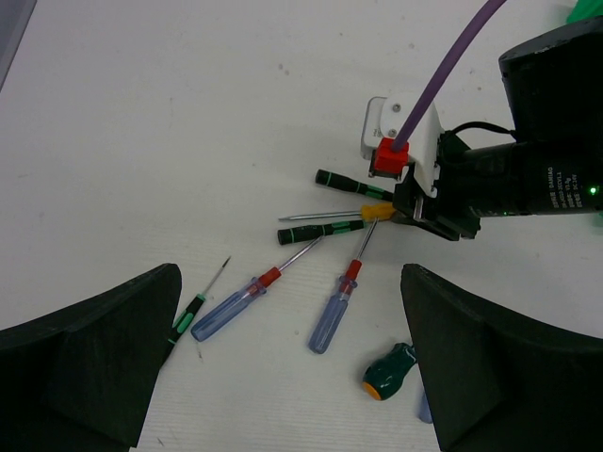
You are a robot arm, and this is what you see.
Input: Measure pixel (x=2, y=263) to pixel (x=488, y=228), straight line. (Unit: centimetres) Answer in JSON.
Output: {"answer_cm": 51.7}
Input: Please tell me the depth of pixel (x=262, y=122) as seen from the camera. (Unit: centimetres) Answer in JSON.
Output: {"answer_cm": 42.7}
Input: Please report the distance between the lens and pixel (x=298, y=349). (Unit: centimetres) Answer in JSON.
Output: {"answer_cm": 36.7}
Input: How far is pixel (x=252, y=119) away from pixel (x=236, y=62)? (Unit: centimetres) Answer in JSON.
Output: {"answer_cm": 7.9}
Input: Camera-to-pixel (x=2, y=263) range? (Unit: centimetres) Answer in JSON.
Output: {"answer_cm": 34.9}
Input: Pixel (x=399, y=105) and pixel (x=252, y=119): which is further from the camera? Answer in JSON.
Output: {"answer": "pixel (x=252, y=119)"}
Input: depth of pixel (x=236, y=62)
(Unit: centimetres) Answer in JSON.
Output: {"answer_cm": 44.4}
